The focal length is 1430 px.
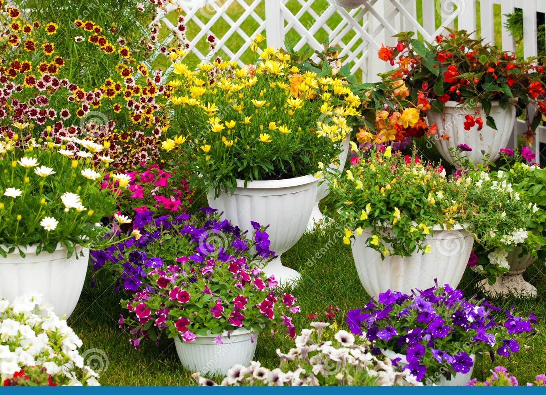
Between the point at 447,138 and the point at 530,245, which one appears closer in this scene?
the point at 530,245

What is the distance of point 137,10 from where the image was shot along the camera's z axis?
675cm

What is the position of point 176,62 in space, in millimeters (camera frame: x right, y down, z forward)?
(-427, -599, 6338)

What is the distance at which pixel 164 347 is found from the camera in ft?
17.1

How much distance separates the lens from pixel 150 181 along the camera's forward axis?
6.11m

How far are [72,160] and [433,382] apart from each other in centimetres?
161

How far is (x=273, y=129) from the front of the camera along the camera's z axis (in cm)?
542

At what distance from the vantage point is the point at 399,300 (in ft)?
15.3

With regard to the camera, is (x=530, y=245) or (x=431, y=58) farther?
(x=431, y=58)

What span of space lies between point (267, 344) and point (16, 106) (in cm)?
158

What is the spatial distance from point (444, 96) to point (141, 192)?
2292 millimetres

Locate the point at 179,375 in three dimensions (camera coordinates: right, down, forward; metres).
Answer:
(-0.31, 0.59, 4.76)

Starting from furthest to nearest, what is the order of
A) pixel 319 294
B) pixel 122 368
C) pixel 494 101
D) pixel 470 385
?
pixel 494 101
pixel 319 294
pixel 122 368
pixel 470 385

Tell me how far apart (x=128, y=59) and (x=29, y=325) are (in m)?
2.66

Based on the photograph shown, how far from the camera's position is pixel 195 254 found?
5.09 m

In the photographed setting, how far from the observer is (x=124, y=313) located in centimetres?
566

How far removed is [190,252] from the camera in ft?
17.1

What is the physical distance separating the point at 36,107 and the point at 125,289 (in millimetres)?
1301

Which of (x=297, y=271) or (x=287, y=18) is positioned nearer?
(x=297, y=271)

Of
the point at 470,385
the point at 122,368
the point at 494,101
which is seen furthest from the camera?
the point at 494,101

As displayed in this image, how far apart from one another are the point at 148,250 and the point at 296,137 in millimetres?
822

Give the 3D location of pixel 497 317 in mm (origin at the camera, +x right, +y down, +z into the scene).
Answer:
(884, 471, 5635)

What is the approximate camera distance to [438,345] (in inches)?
170
